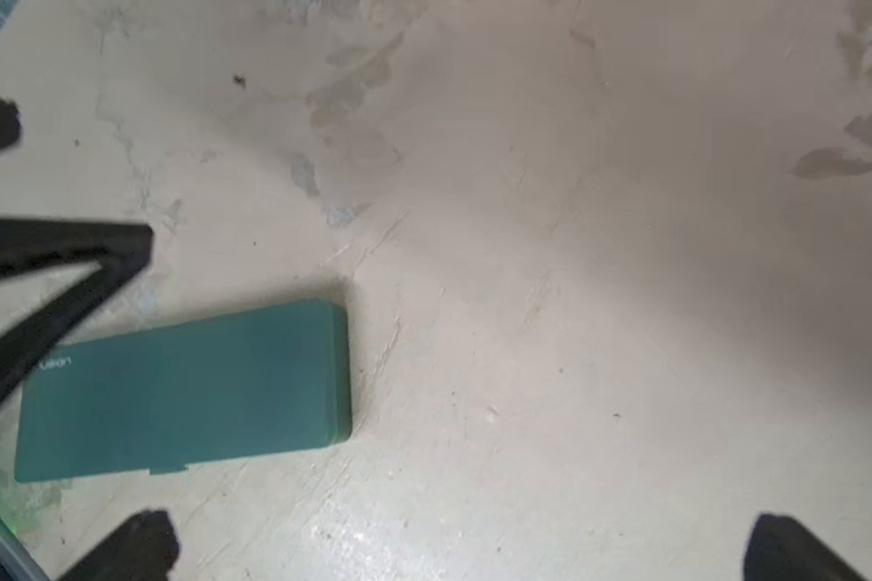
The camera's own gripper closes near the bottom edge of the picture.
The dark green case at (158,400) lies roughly 28.6 centimetres from the fingertips.
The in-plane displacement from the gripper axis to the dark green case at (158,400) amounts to 16.3 centimetres left and 14.4 centimetres down.
